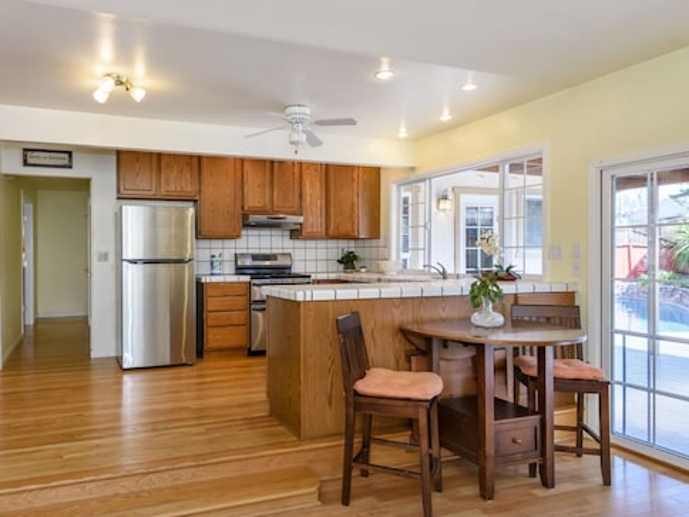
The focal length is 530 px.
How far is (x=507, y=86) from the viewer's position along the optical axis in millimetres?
3703

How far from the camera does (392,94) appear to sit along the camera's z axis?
3839mm

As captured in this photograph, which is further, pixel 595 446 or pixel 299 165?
pixel 299 165

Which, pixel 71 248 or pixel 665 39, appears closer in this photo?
pixel 665 39

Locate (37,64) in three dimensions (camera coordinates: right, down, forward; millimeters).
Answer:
(-1815, -1145, 3043)

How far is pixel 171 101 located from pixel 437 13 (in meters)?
2.16

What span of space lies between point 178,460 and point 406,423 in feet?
4.53

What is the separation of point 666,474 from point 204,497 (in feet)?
8.14

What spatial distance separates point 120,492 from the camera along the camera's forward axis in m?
2.44

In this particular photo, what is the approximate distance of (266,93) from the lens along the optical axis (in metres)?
3.70

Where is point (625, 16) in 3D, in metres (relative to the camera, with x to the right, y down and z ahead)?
(1.32, -1.14, 2.65)

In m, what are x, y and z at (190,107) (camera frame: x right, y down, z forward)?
(-1.18, -1.15, 4.01)

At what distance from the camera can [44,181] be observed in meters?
5.90

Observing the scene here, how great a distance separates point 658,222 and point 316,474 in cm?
246

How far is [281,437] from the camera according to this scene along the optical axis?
2965 mm

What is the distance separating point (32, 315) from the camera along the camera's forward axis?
7.88 m

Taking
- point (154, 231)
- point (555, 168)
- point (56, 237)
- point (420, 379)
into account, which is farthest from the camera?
point (56, 237)

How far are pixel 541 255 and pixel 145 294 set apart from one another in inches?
133

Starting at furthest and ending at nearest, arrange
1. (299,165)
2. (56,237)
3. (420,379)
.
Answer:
(56,237) > (299,165) > (420,379)

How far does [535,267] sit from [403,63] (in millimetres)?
1939

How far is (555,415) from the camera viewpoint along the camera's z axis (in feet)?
12.2

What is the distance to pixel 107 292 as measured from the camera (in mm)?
5211
